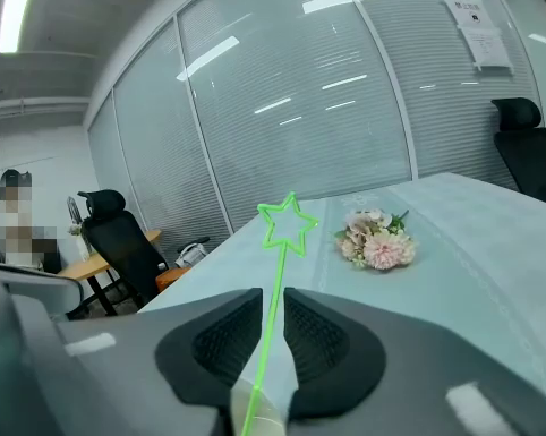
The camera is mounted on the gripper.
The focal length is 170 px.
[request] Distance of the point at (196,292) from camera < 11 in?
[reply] No.
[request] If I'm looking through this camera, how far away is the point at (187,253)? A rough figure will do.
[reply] 39 in.
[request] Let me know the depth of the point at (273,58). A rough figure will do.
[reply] 27 in.
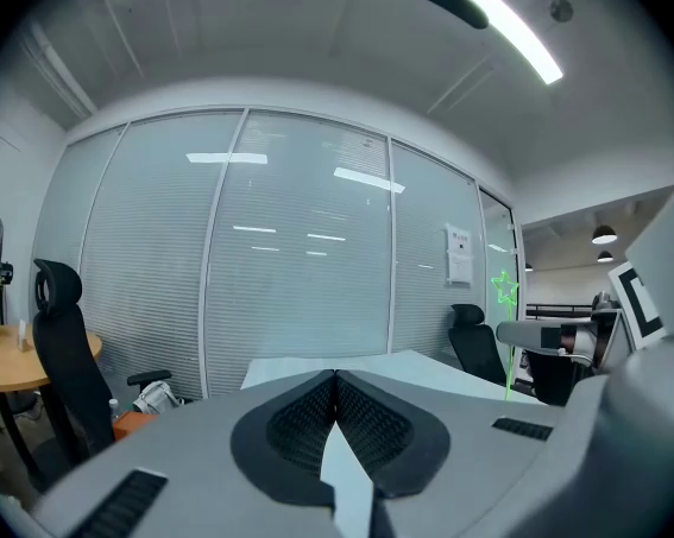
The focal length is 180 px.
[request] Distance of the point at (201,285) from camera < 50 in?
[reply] Yes.
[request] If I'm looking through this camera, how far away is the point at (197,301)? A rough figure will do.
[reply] 33 in.
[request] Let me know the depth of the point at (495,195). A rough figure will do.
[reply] 67 in.
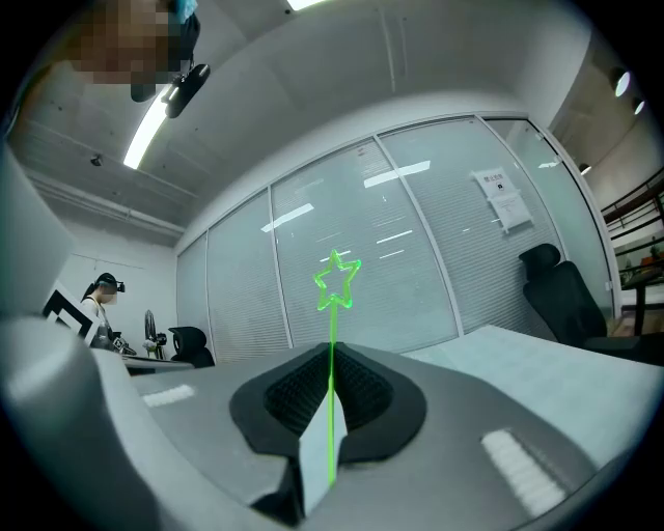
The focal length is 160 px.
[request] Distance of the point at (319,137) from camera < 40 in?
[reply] No.
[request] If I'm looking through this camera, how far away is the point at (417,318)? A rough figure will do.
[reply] 33 in.
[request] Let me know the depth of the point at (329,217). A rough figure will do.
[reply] 45 in.
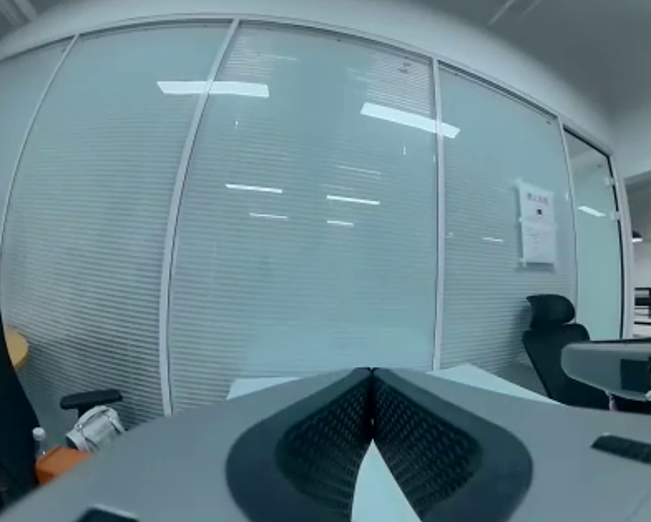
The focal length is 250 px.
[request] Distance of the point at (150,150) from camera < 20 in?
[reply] No.
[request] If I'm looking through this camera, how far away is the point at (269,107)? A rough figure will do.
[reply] 40 in.
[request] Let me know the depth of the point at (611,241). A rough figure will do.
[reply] 50 in.
